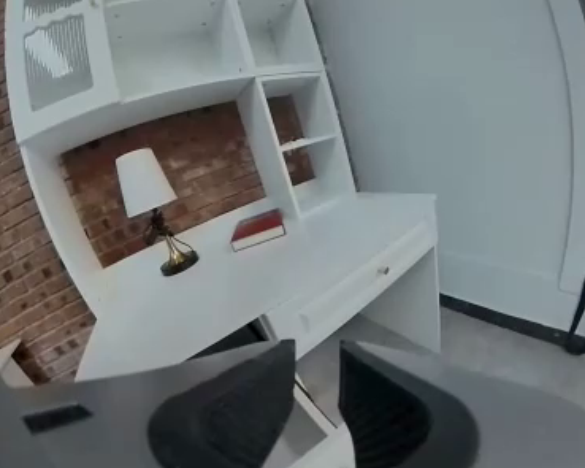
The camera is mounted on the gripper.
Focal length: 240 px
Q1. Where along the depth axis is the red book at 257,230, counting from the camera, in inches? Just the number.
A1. 30.3

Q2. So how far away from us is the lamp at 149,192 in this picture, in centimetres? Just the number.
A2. 64.3

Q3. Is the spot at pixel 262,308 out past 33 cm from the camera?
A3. yes

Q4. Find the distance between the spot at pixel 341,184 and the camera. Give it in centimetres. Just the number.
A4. 100.6

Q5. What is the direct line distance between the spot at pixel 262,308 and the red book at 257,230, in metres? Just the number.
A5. 0.364

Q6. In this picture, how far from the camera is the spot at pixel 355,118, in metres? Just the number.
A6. 1.155

